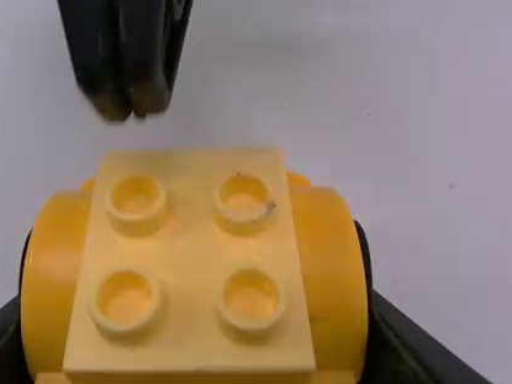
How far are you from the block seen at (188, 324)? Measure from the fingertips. roughly 3.2 cm
